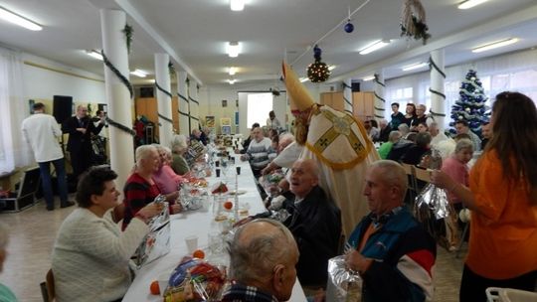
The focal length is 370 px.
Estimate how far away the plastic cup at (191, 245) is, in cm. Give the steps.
Edges: (191, 235), (191, 254)
True size: about 10.5 cm
Size in pixels = 254 - 235 = 19 px
Depth = focal length * true size / size in pixels = 370 * 10.5 / 19 = 204.5 cm
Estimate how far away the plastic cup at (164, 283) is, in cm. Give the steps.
Edges: (166, 271), (161, 295)
True size: about 10.9 cm
Size in pixels = sqrt((166 - 161)^2 + (295 - 271)^2) = 25 px
Depth = focal length * true size / size in pixels = 370 * 10.9 / 25 = 161.3 cm
